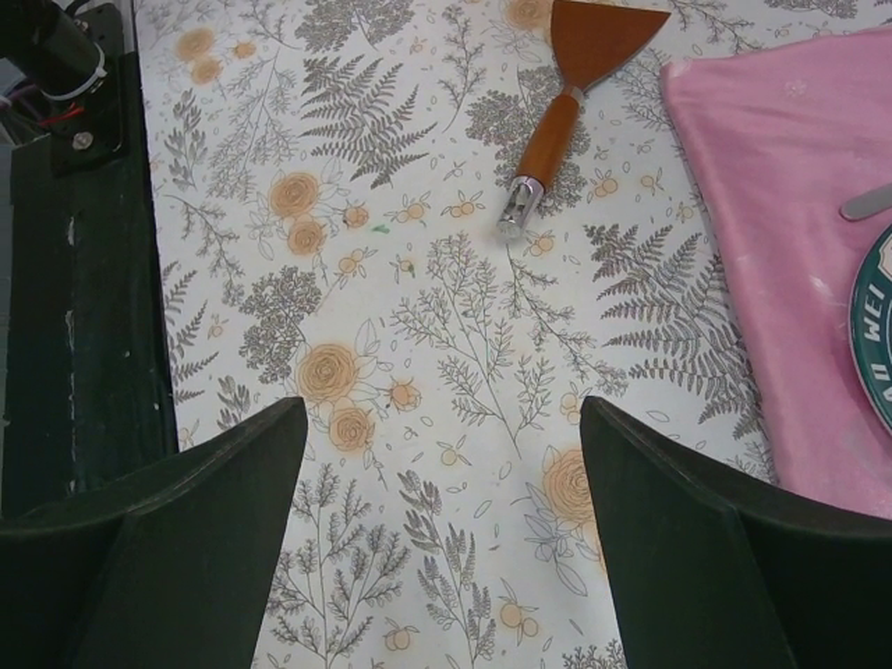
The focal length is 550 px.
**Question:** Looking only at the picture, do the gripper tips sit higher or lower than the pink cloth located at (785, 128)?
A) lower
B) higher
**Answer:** A

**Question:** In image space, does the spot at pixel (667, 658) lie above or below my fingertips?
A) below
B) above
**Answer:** A

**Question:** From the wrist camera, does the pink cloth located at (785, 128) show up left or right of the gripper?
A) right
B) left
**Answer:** A

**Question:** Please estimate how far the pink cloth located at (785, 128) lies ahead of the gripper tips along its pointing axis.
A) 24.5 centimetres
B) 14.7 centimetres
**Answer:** A

